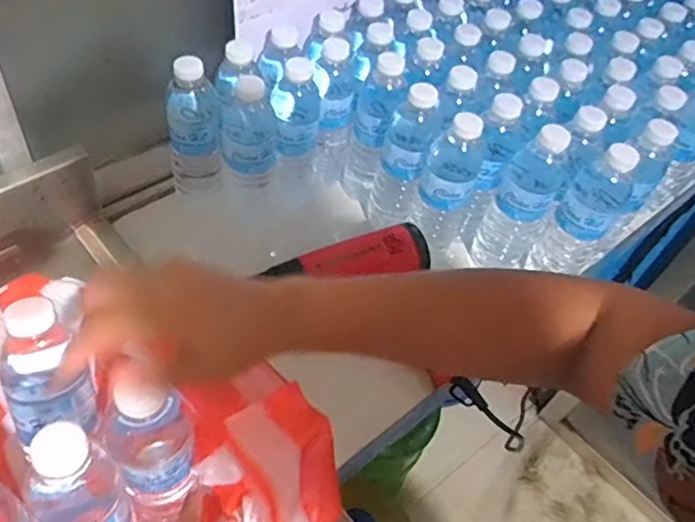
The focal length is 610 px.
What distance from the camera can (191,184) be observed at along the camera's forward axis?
0.741 meters

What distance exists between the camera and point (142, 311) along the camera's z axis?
32.7cm

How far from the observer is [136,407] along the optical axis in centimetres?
36.8

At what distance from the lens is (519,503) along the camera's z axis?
4.714ft

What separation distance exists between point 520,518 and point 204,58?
123.7 centimetres

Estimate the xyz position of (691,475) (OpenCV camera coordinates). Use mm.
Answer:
(170, 107, 316)

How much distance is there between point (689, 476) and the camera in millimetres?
317

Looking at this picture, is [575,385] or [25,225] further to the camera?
[25,225]

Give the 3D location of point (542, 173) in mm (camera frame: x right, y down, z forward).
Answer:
(226, -102, 729)

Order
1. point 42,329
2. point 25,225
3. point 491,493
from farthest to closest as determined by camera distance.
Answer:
1. point 491,493
2. point 25,225
3. point 42,329

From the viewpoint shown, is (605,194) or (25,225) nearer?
(25,225)

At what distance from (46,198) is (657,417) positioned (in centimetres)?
58.2

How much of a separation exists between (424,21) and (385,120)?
0.139 meters

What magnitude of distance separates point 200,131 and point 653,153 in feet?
1.650

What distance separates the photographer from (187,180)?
739 millimetres

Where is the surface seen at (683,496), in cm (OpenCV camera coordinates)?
(17.3, 12.1, 32.7)

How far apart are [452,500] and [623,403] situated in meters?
1.183

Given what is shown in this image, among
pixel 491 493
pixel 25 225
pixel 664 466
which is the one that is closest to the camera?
pixel 664 466

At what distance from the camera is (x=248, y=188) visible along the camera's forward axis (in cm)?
73.6

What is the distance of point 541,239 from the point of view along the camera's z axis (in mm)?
758

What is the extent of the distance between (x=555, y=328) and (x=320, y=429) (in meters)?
0.167

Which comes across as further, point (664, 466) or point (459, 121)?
point (459, 121)

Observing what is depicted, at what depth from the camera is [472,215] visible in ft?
2.560
